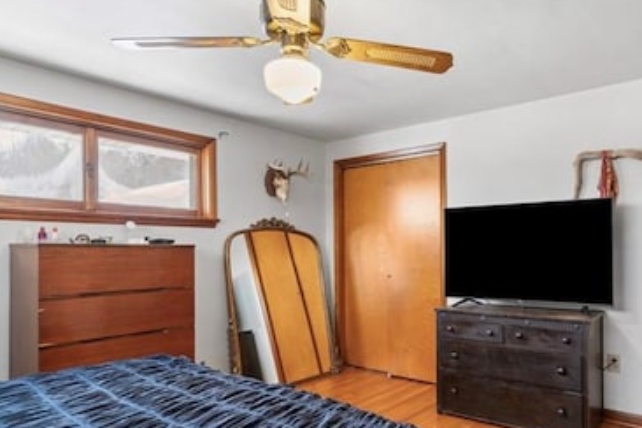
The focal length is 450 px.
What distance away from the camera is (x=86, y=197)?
3355 millimetres

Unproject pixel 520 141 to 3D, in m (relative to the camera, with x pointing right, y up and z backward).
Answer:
(1.57, 0.56, -3.34)

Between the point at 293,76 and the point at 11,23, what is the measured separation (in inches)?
65.5

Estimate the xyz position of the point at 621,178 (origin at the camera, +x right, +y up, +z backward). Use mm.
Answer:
(2049, 247, -2783)

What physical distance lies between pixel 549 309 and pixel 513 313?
34 centimetres

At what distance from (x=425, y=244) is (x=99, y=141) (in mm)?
2607

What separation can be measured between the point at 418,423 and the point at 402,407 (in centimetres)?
33

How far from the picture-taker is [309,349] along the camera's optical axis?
13.8 ft

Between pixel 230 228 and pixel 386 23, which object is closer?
pixel 386 23

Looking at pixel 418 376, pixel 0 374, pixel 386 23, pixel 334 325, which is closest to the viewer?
pixel 386 23

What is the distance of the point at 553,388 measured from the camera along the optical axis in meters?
2.53

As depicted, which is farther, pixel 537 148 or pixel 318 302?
pixel 318 302

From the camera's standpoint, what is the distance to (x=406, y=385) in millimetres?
3849

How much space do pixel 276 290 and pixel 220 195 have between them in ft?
3.12

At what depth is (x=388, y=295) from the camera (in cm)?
421

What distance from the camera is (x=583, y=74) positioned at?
2.74 m

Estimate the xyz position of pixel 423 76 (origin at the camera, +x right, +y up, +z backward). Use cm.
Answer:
(69, 88, -292)

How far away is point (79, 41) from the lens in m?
2.74

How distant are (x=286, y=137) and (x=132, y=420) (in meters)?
3.33

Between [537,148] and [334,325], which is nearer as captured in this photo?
[537,148]

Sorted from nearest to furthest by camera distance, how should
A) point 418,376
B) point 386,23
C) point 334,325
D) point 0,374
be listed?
point 386,23 → point 0,374 → point 418,376 → point 334,325

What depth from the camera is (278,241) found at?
432 cm

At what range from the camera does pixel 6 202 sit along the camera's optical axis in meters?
3.06
